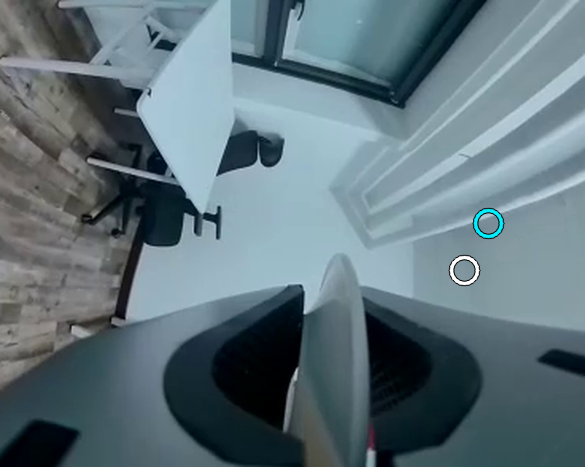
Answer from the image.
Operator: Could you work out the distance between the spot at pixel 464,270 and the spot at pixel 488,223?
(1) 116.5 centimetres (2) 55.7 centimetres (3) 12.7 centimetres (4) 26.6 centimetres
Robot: 2
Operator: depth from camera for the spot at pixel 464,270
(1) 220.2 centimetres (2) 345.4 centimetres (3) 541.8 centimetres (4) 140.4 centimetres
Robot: 1
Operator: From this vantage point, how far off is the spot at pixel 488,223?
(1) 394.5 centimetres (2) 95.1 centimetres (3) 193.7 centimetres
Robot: 3
